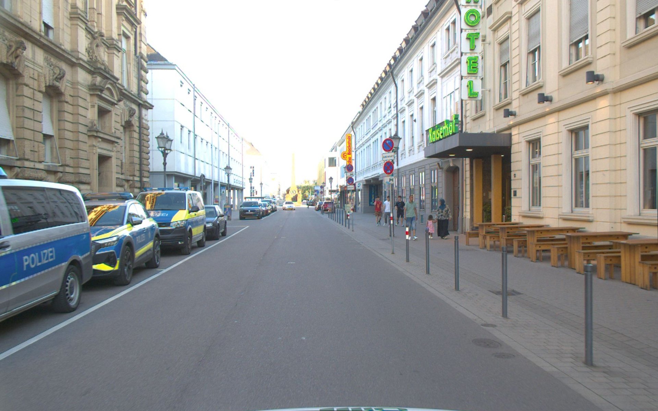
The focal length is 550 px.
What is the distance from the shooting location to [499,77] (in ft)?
70.3

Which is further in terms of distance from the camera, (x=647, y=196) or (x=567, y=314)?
(x=647, y=196)

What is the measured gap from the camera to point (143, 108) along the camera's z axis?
34.7 meters

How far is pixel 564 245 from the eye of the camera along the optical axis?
42.3 feet

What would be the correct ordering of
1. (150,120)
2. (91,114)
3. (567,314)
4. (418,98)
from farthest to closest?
(150,120) → (418,98) → (91,114) → (567,314)

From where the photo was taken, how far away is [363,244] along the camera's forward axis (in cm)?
2027

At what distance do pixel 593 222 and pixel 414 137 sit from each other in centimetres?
2303

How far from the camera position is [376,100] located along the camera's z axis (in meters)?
53.6

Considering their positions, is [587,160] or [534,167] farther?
[534,167]

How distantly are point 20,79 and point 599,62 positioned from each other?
739 inches

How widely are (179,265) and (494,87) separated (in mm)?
14181

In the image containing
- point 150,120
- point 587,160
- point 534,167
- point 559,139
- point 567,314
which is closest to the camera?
point 567,314

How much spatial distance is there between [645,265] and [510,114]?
10.8 metres

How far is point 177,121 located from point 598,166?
35413mm

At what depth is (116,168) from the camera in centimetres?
2848

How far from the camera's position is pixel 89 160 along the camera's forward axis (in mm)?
25331

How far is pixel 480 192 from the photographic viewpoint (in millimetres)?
24551

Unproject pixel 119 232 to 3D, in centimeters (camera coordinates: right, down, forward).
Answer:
(-414, 56, 1065)

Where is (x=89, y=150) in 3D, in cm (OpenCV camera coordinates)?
(-1121, -228, 2535)

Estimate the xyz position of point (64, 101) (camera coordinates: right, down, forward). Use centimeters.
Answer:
(-1136, -403, 2328)

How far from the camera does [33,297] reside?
7081 mm

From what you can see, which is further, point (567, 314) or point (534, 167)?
point (534, 167)

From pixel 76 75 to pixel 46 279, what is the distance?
19736mm
